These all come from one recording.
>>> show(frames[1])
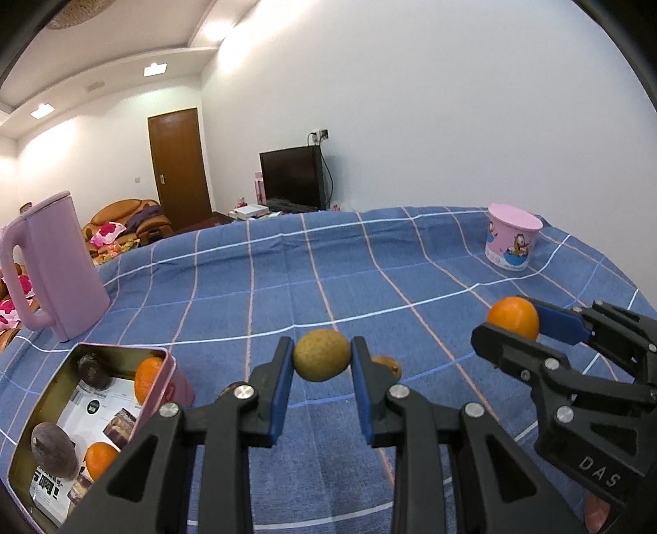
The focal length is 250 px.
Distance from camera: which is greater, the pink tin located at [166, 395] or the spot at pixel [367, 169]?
the spot at pixel [367, 169]
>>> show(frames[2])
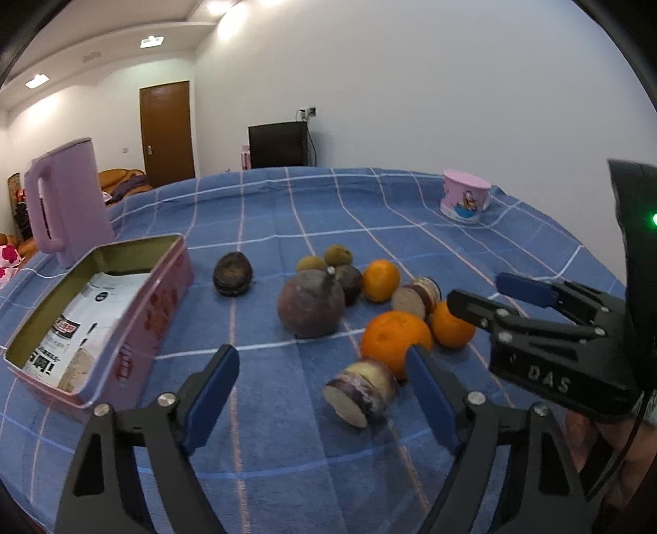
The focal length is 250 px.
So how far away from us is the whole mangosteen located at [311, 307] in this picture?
about 16.3 centimetres
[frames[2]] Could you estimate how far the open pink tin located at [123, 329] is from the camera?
about 12.5 centimetres
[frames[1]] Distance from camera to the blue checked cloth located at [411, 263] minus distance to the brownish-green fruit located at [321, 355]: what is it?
about 25.5 centimetres
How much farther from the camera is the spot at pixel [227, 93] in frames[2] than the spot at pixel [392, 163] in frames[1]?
99.5 centimetres
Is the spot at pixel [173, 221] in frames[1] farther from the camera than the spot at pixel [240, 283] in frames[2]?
yep
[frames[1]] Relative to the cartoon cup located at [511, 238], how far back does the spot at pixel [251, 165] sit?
about 217.6 centimetres
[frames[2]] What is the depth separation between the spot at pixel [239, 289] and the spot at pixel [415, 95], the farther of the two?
about 70.7 centimetres
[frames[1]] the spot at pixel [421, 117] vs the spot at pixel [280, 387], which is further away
the spot at pixel [421, 117]
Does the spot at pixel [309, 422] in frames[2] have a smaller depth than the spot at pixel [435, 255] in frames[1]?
yep
